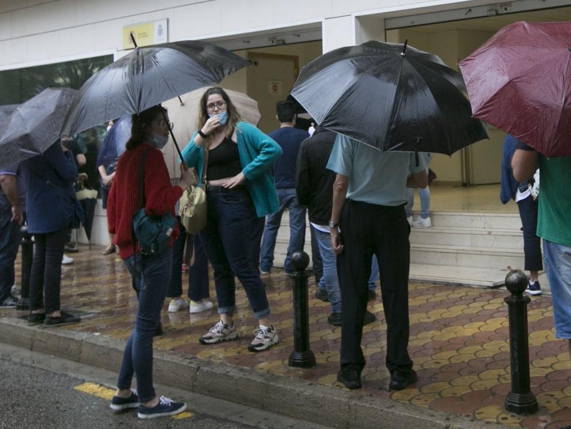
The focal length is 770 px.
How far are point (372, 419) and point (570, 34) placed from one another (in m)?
2.52

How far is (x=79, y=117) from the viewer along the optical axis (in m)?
4.83

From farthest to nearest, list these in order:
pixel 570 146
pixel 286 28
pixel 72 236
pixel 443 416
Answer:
1. pixel 72 236
2. pixel 286 28
3. pixel 443 416
4. pixel 570 146

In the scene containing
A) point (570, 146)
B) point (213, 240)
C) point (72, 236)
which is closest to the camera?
point (570, 146)

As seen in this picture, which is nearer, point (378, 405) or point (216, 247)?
point (378, 405)

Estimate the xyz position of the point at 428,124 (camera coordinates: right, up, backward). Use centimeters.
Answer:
(84, 53, -449)

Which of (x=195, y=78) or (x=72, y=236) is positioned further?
(x=72, y=236)

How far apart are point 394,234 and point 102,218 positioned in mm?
8545

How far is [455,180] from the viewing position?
15.2 metres

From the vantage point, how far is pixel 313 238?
7.89m

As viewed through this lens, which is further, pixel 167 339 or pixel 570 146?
pixel 167 339

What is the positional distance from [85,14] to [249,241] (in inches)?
306

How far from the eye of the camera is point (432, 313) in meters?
7.10

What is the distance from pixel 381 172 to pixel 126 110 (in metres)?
1.67

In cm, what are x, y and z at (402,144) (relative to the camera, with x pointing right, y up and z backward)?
(68, 40, -443)

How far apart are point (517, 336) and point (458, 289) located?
351 cm

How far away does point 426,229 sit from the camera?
944 centimetres

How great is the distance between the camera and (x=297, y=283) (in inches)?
227

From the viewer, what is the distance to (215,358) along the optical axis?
601 centimetres

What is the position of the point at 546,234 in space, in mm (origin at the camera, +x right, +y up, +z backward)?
(1396, -104, -4088)

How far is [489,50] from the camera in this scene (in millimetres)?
4056

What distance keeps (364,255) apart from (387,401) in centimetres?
95

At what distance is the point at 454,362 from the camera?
5.61m
